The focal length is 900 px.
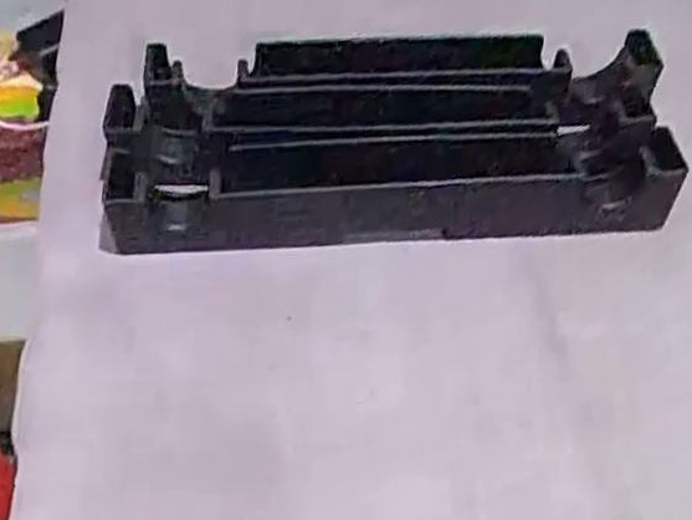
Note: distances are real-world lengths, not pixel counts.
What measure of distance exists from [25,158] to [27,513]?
0.773 m

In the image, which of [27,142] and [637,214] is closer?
[637,214]

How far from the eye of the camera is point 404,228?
0.324 metres

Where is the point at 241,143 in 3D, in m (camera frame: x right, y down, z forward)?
(-0.038, -0.042, 0.327)

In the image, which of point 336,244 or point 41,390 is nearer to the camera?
point 41,390

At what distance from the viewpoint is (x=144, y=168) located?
1.070ft

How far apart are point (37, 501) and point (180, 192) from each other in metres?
0.122

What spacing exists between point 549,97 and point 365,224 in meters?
0.087

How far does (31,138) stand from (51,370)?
28.30 inches

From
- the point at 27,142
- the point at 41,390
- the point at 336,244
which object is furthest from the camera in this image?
the point at 27,142

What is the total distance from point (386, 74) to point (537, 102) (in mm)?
58

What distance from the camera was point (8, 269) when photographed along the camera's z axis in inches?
42.95

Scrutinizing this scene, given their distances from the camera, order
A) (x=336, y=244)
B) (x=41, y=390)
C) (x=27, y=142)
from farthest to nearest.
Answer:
(x=27, y=142)
(x=336, y=244)
(x=41, y=390)

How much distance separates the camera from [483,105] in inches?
13.24

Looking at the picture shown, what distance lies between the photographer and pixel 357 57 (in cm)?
33.9

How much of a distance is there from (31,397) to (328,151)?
0.130 meters

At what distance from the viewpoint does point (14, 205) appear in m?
1.020

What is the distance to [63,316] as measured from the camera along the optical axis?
295 millimetres

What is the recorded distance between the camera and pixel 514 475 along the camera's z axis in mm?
257

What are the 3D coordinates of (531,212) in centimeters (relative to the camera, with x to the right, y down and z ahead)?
(6.7, -1.7, 32.5)

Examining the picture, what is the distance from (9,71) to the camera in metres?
1.000

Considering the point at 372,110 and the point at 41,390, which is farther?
the point at 372,110

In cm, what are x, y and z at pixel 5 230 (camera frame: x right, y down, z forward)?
(-39.9, -3.4, 104.6)
